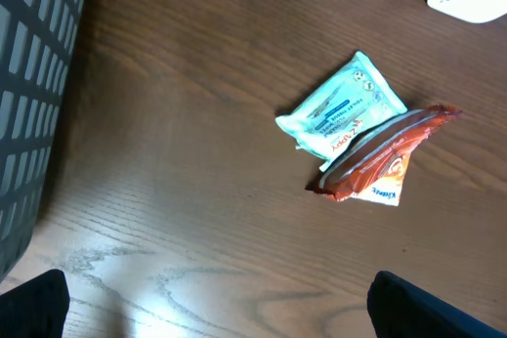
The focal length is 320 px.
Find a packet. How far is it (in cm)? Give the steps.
Position in the image: (354, 102)
Edges: (319, 87), (358, 133)
Apparent span = √((358 − 319)² + (133 − 87)²) = 60 px
Actual span ≈ 6.5 cm
Distance = focal length × actual span ÷ apparent span = 320 × 6.5 ÷ 60 = 34.7 cm
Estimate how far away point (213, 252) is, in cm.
36.6
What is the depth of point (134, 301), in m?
0.358
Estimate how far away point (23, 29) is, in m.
0.176
